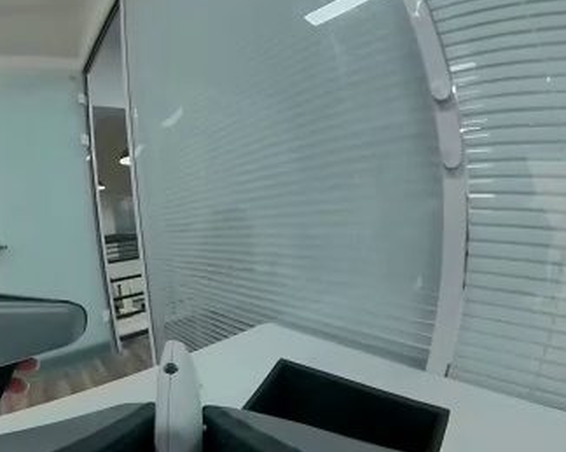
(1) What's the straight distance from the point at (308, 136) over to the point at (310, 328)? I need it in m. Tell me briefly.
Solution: Close to 0.390m.
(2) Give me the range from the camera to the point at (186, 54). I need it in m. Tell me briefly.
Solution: 0.743m, roughly.
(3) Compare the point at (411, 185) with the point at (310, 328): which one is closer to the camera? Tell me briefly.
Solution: The point at (411, 185).
